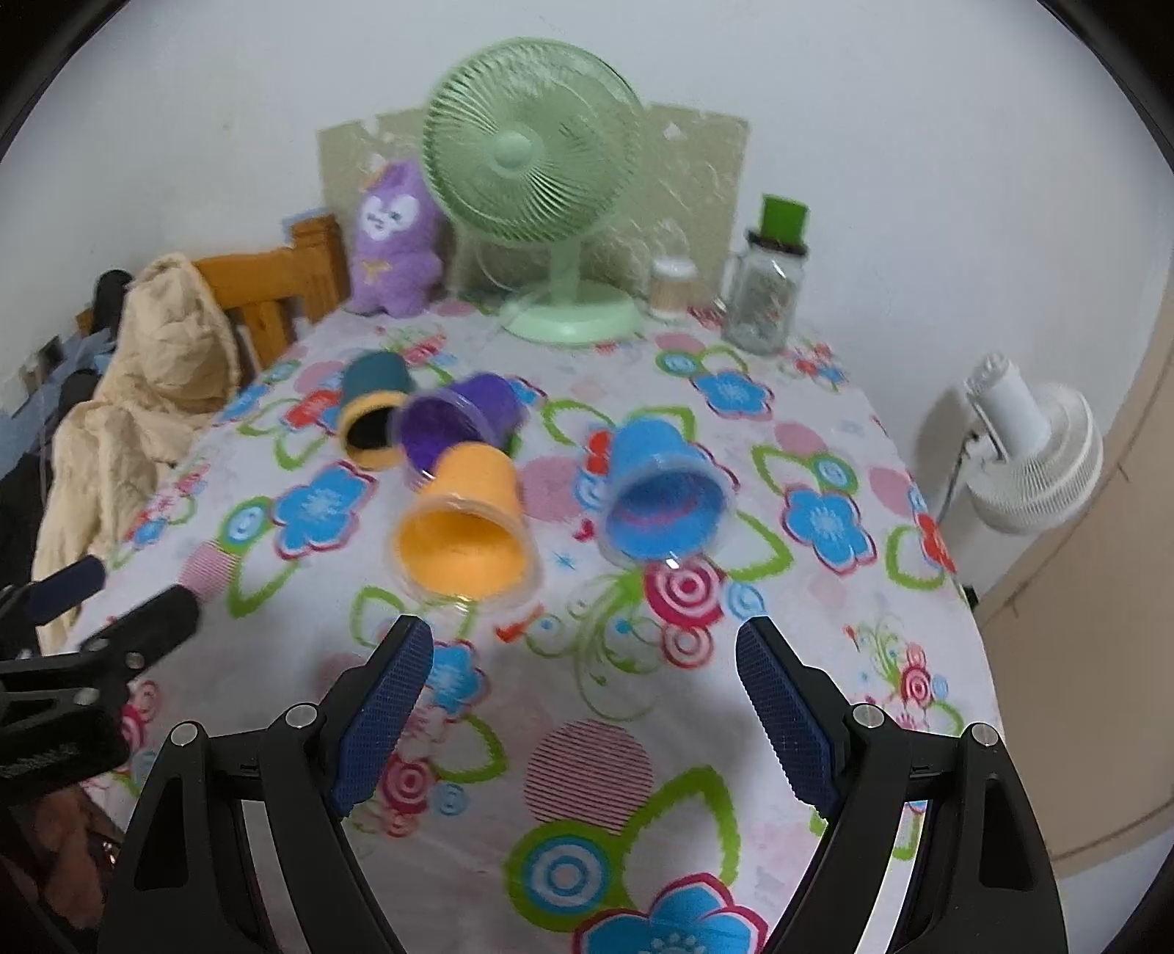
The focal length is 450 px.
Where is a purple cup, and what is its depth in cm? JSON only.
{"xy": [478, 409], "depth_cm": 27.9}
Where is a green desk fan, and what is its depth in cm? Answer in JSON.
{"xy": [532, 127], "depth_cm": 28.1}
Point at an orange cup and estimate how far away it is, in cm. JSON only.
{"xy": [462, 541], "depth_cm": 25.2}
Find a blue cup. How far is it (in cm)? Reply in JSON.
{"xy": [666, 501], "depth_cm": 30.1}
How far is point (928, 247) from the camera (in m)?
0.45
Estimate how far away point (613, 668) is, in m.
0.23
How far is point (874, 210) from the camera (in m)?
0.44
